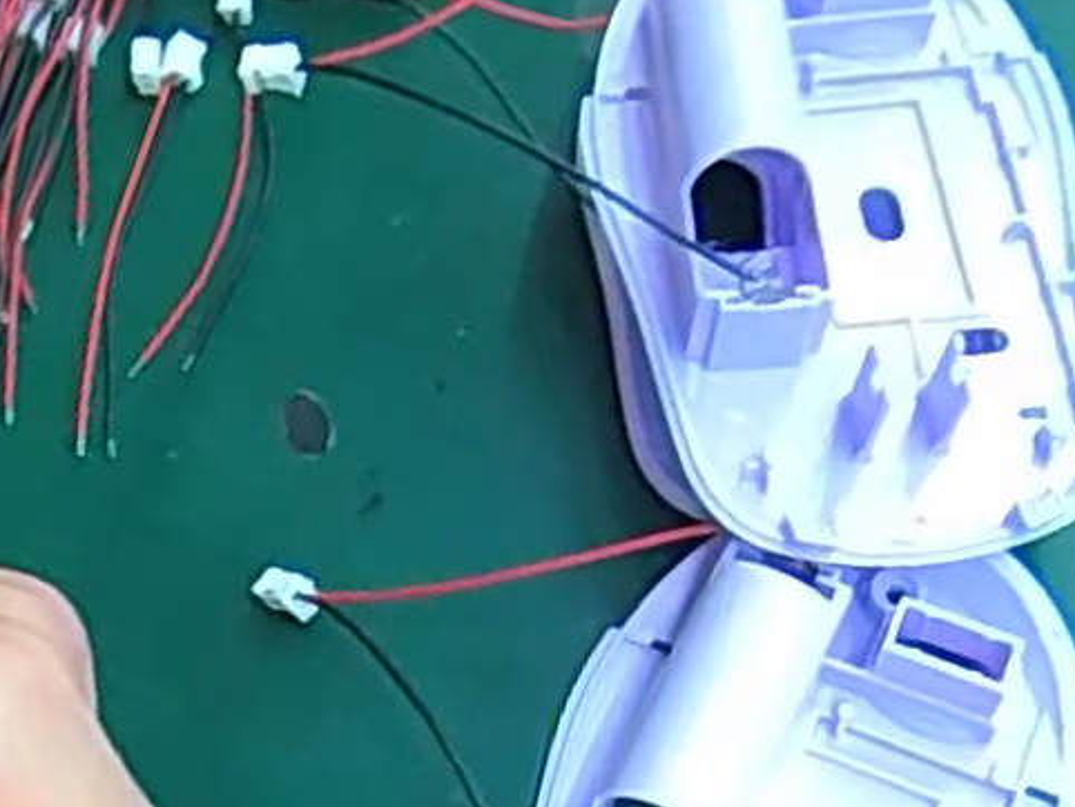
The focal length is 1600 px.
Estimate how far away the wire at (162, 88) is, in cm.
23.3
